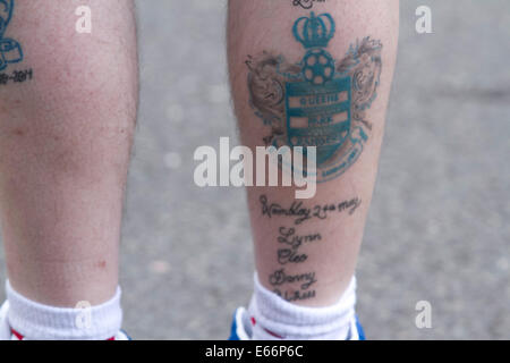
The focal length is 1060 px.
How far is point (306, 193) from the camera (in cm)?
81.1
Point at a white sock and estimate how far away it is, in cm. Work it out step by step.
Position in the image: (62, 319)
Edges: (7, 315), (120, 323)
Apparent size = √((120 - 7)² + (323 - 315)²) = 113 px
Actual size ≈ 8.6 cm
Depth = focal length × actual size / apparent size = 1060 × 8.6 / 113 = 80.7 cm
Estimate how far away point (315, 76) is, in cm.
77.7
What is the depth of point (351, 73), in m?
0.783
